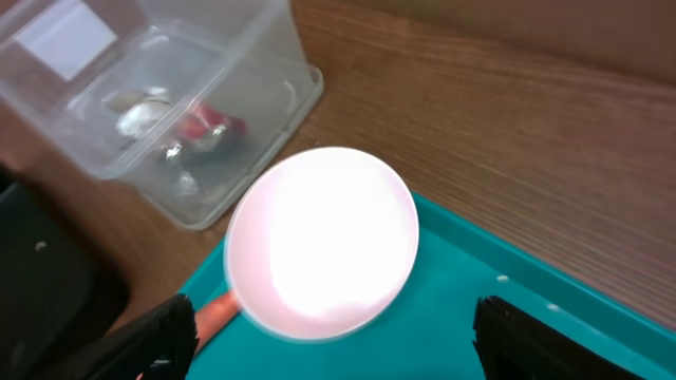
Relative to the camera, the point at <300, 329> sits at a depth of 18.6 cm.
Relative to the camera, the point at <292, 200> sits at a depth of 24.0 cm.
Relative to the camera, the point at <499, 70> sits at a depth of 28.4 cm.
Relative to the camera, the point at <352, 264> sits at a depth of 22.6 cm.
